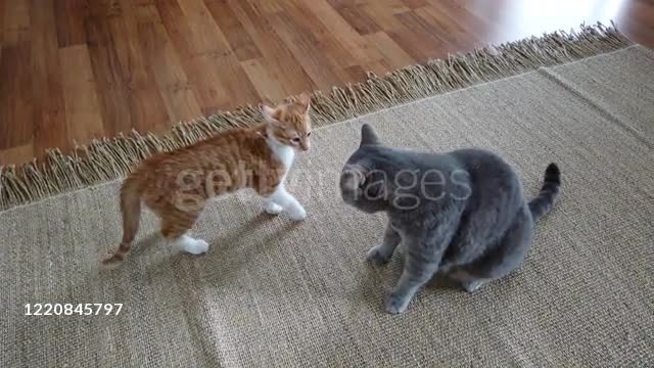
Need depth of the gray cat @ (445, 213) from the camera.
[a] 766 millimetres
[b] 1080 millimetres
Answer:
b
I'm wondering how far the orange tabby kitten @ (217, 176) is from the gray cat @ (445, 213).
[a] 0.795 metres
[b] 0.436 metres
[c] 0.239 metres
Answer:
b
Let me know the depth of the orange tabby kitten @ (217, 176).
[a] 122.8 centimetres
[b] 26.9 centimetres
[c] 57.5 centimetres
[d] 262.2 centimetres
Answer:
a
